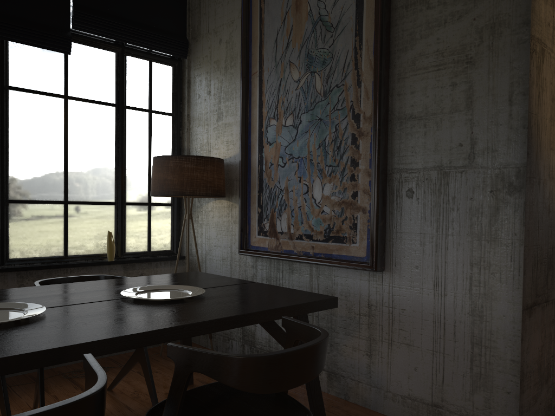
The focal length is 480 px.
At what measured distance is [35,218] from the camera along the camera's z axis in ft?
15.0

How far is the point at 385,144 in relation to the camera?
3589 millimetres

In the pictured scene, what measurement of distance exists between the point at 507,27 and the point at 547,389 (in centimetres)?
243

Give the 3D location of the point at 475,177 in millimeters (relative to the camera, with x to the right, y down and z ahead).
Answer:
(1300, -303, 3153)

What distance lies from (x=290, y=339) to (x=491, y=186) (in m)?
1.65

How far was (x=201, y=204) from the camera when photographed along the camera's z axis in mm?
5421

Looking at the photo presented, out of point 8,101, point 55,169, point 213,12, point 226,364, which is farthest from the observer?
point 213,12

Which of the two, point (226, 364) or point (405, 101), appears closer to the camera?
point (226, 364)

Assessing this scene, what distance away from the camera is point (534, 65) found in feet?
9.69

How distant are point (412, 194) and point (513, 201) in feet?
2.33

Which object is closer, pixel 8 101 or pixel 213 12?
pixel 8 101

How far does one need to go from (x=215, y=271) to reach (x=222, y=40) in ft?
8.12

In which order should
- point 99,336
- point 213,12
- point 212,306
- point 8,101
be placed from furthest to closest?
point 213,12 → point 8,101 → point 212,306 → point 99,336

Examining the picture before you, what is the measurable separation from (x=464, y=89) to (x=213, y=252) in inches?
122

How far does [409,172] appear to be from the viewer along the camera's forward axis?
3.51 metres

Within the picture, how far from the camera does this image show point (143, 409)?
146 inches

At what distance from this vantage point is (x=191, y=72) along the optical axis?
555cm

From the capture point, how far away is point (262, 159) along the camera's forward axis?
15.0ft

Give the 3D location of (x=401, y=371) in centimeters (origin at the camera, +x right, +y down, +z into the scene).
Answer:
(92, 110, 357)

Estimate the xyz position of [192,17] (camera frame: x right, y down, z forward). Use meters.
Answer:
(-0.98, -2.37, 5.53)

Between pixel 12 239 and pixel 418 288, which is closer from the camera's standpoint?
pixel 418 288

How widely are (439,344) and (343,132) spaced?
176cm

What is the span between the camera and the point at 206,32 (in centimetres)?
533
